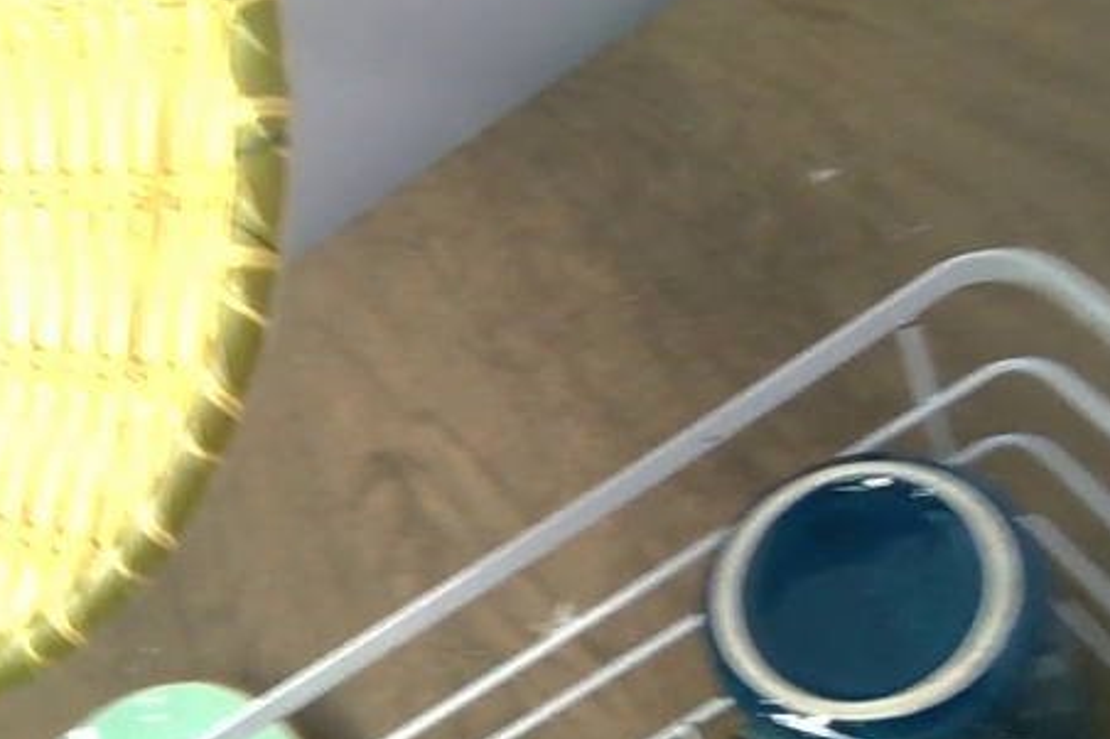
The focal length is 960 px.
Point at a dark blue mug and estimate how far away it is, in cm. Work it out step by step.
Position in the image: (887, 649)
Endpoints: (728, 690), (1059, 634)
Size in pixels = √((1059 - 728)² + (690 - 634)²) = 336 px
Real size ≈ 7.5 cm
Depth = focal length · real size / size in pixels = 960 · 7.5 / 336 = 21.4 cm
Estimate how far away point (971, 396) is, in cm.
35.8
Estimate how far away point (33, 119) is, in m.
0.141
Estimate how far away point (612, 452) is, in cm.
41.9
